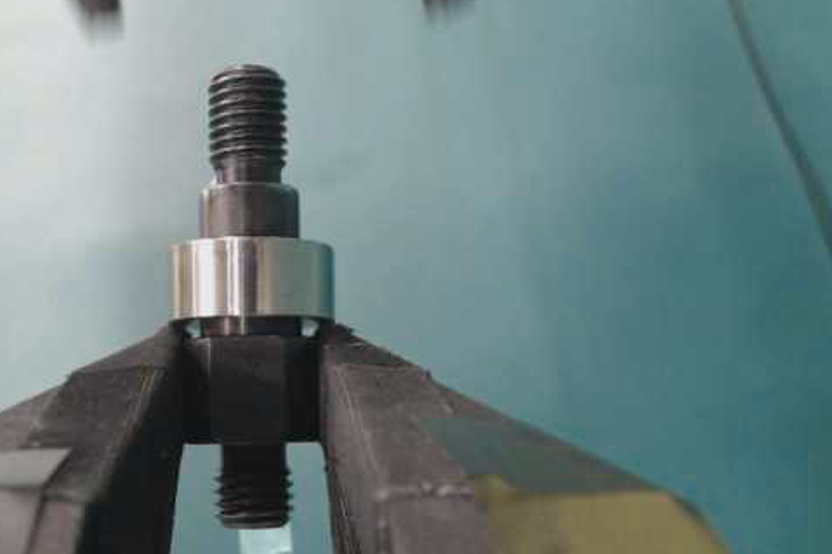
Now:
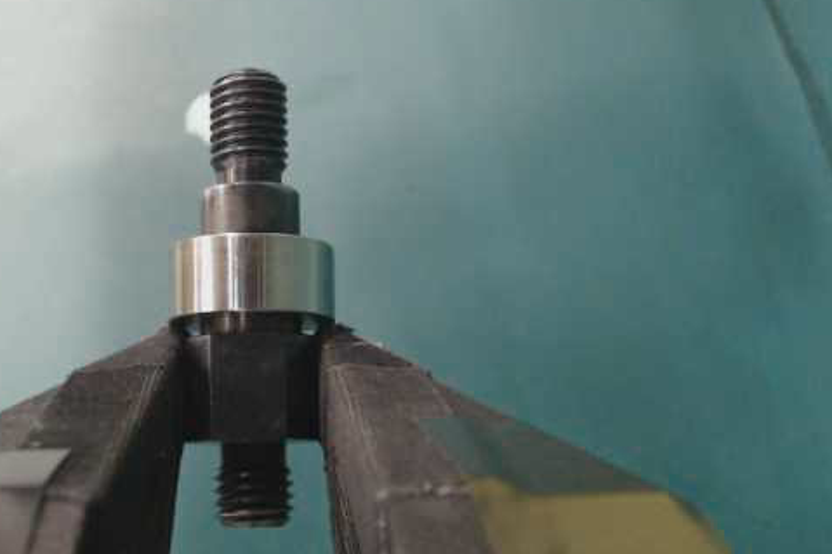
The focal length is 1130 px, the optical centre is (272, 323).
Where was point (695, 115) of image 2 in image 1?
[698, 198]
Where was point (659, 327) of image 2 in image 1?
[665, 401]
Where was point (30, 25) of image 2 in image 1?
[58, 106]
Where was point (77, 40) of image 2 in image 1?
[103, 121]
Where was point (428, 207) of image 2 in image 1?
[440, 283]
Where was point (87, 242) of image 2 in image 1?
[109, 312]
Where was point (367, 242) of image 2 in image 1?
[381, 316]
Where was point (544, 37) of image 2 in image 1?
[552, 123]
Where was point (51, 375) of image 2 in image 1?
hidden
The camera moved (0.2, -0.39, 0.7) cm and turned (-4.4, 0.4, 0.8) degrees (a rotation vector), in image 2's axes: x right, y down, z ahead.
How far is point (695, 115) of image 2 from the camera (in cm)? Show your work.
In image 1: (698, 198)
Lens distortion: small
With the camera's turn undone = (698, 198) rotated by (4.4, -0.4, -0.8) degrees = (692, 104)
Shift in y = 104 - 115 = -11 px
Pixels from centre = 104 - 323 = -219 px
Depth = (focal length * move down - pixels from centre * move ahead) / shift = (1130 * (-0.39) - (-219) * 0.7) / (-11) = (-440.7 - (-153.3)) / (-11) = -287.4 / (-11) = 26.1 cm
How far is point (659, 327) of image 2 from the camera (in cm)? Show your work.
In image 1: (665, 401)
Lens distortion: small
With the camera's turn undone = (665, 401) rotated by (4.4, -0.4, -0.8) degrees = (656, 309)
Shift in y = 309 - 327 = -18 px
Pixels from centre = 309 - 323 = -14 px
Depth = (focal length * move down - pixels from centre * move ahead) / shift = (1130 * (-0.39) - (-14) * 0.7) / (-18) = (-440.7 - (-9.8)) / (-18) = -430.9 / (-18) = 23.9 cm
